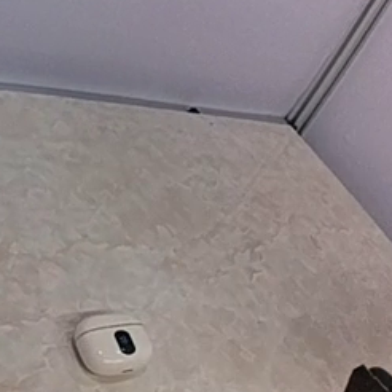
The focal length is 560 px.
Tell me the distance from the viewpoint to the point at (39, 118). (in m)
0.556 metres from the camera.
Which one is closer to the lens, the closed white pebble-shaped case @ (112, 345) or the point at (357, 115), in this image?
That would be the closed white pebble-shaped case @ (112, 345).
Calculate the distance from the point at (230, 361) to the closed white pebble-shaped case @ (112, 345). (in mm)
I get 119 millimetres.
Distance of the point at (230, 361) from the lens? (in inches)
Approximately 17.5 inches.
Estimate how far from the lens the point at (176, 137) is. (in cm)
Maybe 67.6 centimetres.
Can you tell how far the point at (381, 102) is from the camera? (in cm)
The depth is 86.9 centimetres.
